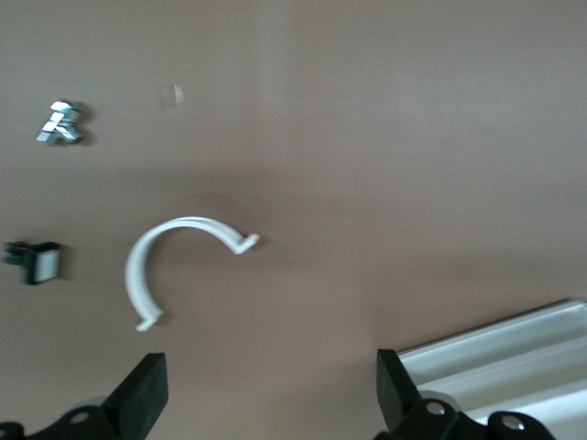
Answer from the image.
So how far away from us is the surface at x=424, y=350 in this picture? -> 0.467 m
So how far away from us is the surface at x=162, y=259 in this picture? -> 0.463 m
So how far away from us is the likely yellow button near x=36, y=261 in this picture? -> 0.438 m
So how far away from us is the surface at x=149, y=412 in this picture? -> 0.132 m
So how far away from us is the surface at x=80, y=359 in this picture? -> 0.503 m
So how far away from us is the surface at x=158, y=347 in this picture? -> 0.495 m
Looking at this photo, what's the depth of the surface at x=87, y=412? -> 0.106 m
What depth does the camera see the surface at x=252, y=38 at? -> 0.397 m
